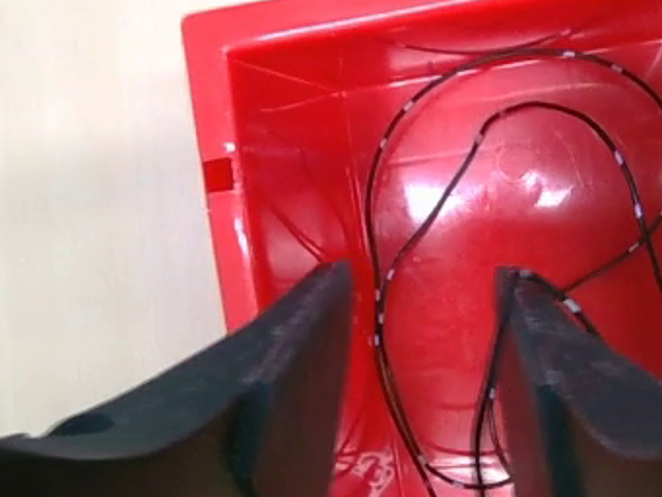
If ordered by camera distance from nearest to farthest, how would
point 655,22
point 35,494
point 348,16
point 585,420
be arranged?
point 35,494
point 585,420
point 348,16
point 655,22

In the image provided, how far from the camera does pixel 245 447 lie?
0.08 meters

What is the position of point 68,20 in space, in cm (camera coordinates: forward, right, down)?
(26.6, -8.7, -7.7)

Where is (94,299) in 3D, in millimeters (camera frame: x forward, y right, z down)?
(273, -79, 17)

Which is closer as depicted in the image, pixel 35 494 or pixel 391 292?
pixel 35 494

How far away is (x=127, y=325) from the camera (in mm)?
269

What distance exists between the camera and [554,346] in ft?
0.32

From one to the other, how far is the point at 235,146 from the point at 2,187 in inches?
5.74

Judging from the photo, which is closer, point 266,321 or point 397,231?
point 266,321

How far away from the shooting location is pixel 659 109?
204 millimetres

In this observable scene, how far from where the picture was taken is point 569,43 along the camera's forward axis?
0.20 m

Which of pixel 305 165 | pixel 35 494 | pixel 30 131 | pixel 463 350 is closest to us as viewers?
pixel 35 494

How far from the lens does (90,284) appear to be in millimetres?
273

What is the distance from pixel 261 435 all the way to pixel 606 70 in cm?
16.5

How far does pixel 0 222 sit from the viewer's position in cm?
28.2

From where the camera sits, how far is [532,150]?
8.52 inches

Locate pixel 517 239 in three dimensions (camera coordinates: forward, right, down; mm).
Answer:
(221, 55, -2)

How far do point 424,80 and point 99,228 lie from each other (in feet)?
0.40

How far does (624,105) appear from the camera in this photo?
0.21 meters

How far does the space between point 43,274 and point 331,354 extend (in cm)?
17.8

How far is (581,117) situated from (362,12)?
0.284 feet

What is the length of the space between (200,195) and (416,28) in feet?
0.38

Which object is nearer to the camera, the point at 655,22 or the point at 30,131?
the point at 655,22
